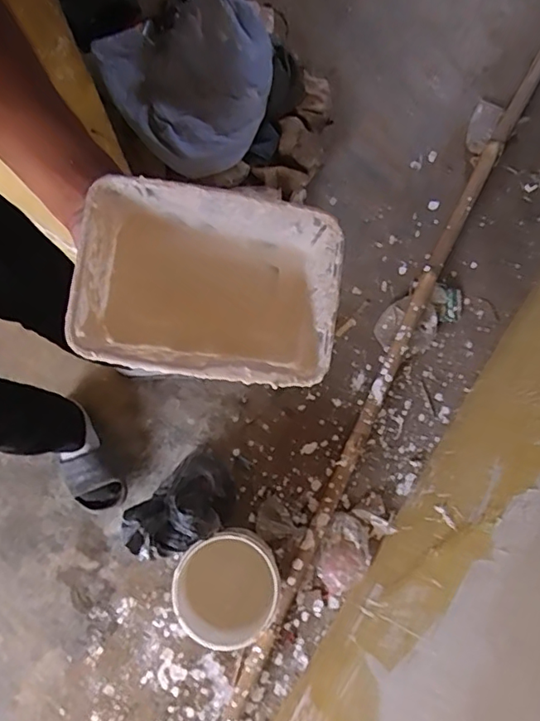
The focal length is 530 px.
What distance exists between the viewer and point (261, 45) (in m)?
1.069

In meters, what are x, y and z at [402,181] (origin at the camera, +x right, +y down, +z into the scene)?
(0.335, -0.450, 1.324)

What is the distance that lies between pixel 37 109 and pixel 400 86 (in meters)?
1.186

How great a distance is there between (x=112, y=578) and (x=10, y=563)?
0.205 metres

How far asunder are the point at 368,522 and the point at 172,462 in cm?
42.6

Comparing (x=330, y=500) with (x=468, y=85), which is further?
(x=468, y=85)

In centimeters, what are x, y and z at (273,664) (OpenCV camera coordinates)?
(0.7, 57.9, 104.5)

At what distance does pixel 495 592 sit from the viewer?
0.549m

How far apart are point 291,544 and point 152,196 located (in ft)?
2.893

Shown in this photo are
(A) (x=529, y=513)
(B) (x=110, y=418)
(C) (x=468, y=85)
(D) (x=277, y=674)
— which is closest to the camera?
(A) (x=529, y=513)

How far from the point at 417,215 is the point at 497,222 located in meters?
0.202

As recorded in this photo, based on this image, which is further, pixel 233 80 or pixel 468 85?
pixel 468 85

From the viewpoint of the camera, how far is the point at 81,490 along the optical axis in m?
1.071

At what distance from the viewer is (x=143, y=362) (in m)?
0.346

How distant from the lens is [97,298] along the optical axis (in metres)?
0.369

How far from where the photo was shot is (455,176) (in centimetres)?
128.0

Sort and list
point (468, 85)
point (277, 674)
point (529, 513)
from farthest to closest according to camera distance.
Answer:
1. point (468, 85)
2. point (277, 674)
3. point (529, 513)

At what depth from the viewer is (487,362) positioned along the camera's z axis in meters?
1.199

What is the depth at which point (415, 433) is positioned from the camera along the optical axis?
45.81 inches

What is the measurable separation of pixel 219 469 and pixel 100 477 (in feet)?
0.796

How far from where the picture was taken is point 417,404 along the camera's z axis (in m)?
1.179

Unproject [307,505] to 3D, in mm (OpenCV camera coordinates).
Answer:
(78, 301, 1120)
